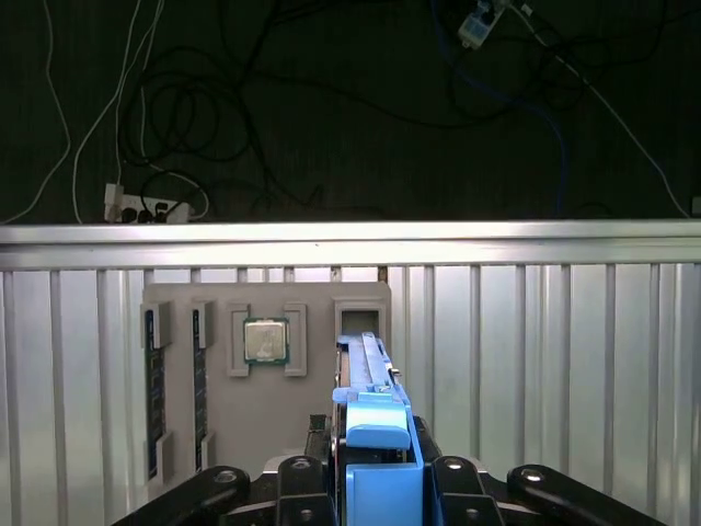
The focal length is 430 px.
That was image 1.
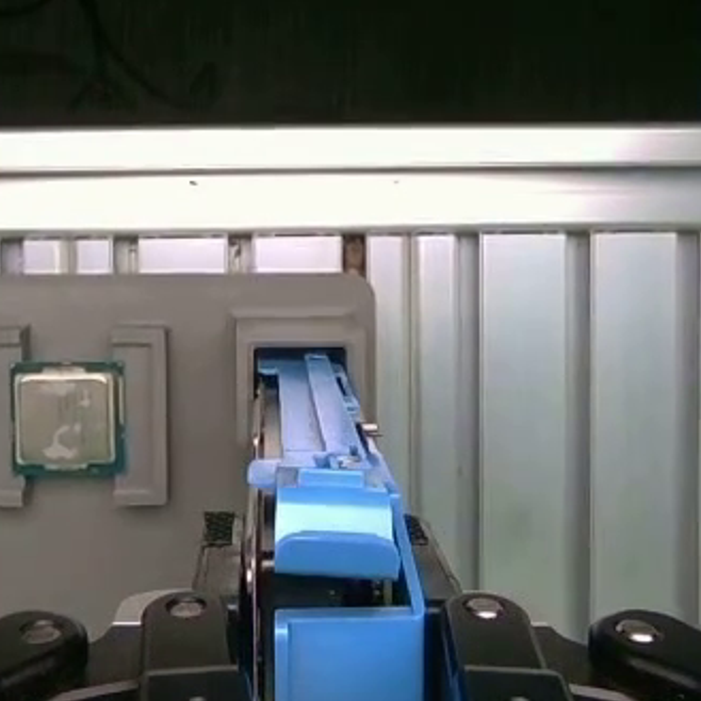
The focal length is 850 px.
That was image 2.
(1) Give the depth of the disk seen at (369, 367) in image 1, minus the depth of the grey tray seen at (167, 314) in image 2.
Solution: -4.1 inches.
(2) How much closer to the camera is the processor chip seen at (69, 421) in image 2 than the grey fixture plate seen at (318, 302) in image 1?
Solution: 3.4 inches.
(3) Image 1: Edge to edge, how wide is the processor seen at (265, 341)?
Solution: 1.4 inches.
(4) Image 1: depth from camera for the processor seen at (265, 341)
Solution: 13.8 inches.
